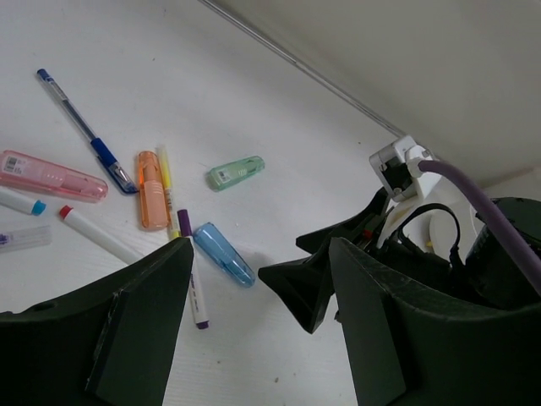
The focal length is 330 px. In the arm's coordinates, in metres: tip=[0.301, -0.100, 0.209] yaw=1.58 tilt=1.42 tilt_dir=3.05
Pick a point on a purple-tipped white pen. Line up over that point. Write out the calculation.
Purple-tipped white pen: at (196, 292)
Where the gripper would land: (139, 313)
Gap right in the image ≈ 0.048 m
Gap up in the image ≈ 0.025 m
Image right, in the arm's axes = (cos(yaw), sin(yaw)) = (cos(1.58), sin(1.58)) = (-0.009, 1.000)
Image up, in the arm's axes = (-sin(yaw), cos(yaw)) = (-1.000, -0.009)
Move = gap right * image right + gap up * image up = 0.048 * (-0.009, 1.000) + 0.025 * (-1.000, -0.009) = (-0.025, 0.048) m
Target = tip + move = (0.301, -0.100) + (-0.025, 0.048) = (0.276, -0.052) m
Length of the move = sqrt((-0.025)^2 + 0.048^2) = 0.054 m
Lined up already (within 0.02 m)? 0.054 >= 0.02, so no
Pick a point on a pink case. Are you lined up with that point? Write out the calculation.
Pink case: at (27, 172)
Where the gripper would land: (139, 313)
Gap right in the image ≈ -0.114 m
Gap up in the image ≈ 0.098 m
Image right, in the arm's axes = (cos(yaw), sin(yaw)) = (cos(1.58), sin(1.58)) = (-0.009, 1.000)
Image up, in the arm's axes = (-sin(yaw), cos(yaw)) = (-1.000, -0.009)
Move = gap right * image right + gap up * image up = -0.114 * (-0.009, 1.000) + 0.098 * (-1.000, -0.009) = (-0.097, -0.115) m
Target = tip + move = (0.301, -0.100) + (-0.097, -0.115) = (0.204, -0.215) m
Length of the move = sqrt((-0.097)^2 + (-0.115)^2) = 0.150 m
Lined up (within 0.02 m)? 0.150 >= 0.02, so no
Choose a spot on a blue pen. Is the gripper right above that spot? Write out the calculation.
Blue pen: at (107, 160)
Where the gripper would land: (139, 313)
Gap right in the image ≈ -0.060 m
Gap up in the image ≈ 0.137 m
Image right, in the arm's axes = (cos(yaw), sin(yaw)) = (cos(1.58), sin(1.58)) = (-0.009, 1.000)
Image up, in the arm's axes = (-sin(yaw), cos(yaw)) = (-1.000, -0.009)
Move = gap right * image right + gap up * image up = -0.060 * (-0.009, 1.000) + 0.137 * (-1.000, -0.009) = (-0.136, -0.061) m
Target = tip + move = (0.301, -0.100) + (-0.136, -0.061) = (0.165, -0.161) m
Length of the move = sqrt((-0.136)^2 + (-0.061)^2) = 0.149 m
Lined up (within 0.02 m)? 0.149 >= 0.02, so no
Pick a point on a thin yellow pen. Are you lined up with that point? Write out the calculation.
Thin yellow pen: at (162, 152)
Where the gripper would land: (139, 313)
Gap right in the image ≈ -0.009 m, ignoring height (the point only appears right of the landing spot because of the viewpoint)
Gap up in the image ≈ 0.168 m
Image right, in the arm's axes = (cos(yaw), sin(yaw)) = (cos(1.58), sin(1.58)) = (-0.009, 1.000)
Image up, in the arm's axes = (-sin(yaw), cos(yaw)) = (-1.000, -0.009)
Move = gap right * image right + gap up * image up = -0.009 * (-0.009, 1.000) + 0.168 * (-1.000, -0.009) = (-0.168, -0.011) m
Target = tip + move = (0.301, -0.100) + (-0.168, -0.011) = (0.133, -0.111) m
Length of the move = sqrt((-0.168)^2 + (-0.011)^2) = 0.168 m
Lined up (within 0.02 m)? 0.168 >= 0.02, so no
